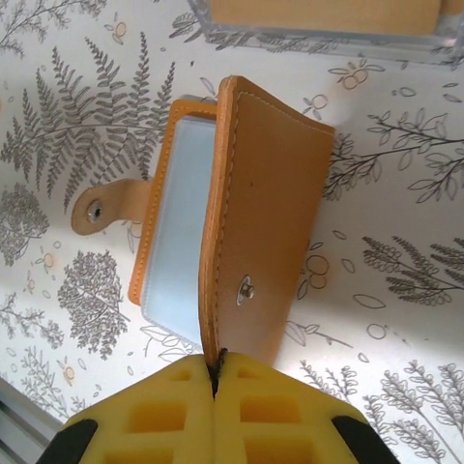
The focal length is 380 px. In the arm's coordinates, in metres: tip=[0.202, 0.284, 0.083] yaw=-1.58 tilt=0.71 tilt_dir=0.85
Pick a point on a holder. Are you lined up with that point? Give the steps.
Holder: at (274, 193)
Spot straight below the gripper: (307, 318)
Gap right in the picture ≈ 0.007 m, ignoring height (the point only appears left of the landing spot because of the viewpoint)
Gap up in the picture ≈ 0.046 m
Picture right, in the arm's axes = (cos(yaw), sin(yaw)) = (cos(-1.58), sin(-1.58)) = (-0.009, -1.000)
Picture up, in the arm's axes = (-sin(yaw), cos(yaw)) = (1.000, -0.009)
Move = gap right × picture right + gap up × picture up = 0.007 × (-0.009, -1.000) + 0.046 × (1.000, -0.009) = (0.046, -0.007) m
Goal = tip + move = (0.202, 0.284) + (0.046, -0.007) = (0.248, 0.277) m
Distance to move = √(0.046² + (-0.007)²) = 0.047 m
Lined up (within 0.02 m)? 0.047 ≥ 0.02, so no
